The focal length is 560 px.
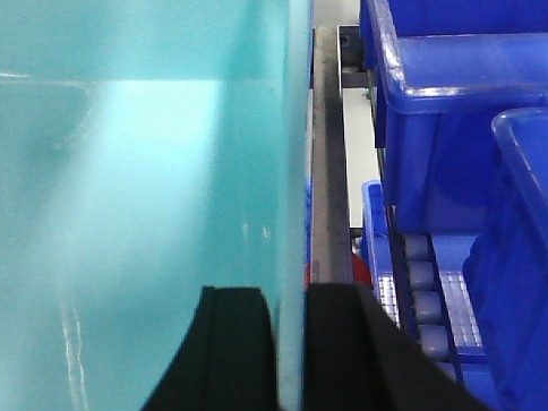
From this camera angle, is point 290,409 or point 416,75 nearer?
point 290,409

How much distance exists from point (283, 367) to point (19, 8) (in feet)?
0.760

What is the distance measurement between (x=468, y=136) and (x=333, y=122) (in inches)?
11.50

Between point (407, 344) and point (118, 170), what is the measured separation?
15.1 centimetres

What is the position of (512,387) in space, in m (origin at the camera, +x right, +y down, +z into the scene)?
(0.173, 0.132, 0.419)

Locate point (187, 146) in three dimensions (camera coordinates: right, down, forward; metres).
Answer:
(-0.037, -0.025, 0.236)

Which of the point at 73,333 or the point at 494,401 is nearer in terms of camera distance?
the point at 73,333

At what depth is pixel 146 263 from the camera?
19.6cm

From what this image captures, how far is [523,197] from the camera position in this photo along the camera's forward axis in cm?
34.9

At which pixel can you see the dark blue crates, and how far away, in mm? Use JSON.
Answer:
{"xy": [462, 122], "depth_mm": 442}

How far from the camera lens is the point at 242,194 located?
9.46 inches

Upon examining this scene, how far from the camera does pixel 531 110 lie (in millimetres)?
401

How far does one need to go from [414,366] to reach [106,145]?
171 millimetres

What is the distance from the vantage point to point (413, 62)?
79.3 cm

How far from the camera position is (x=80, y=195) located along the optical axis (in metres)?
0.210

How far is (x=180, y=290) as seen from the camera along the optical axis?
0.635ft

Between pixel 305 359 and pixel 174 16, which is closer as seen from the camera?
pixel 305 359

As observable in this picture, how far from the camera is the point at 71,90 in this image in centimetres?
25.6
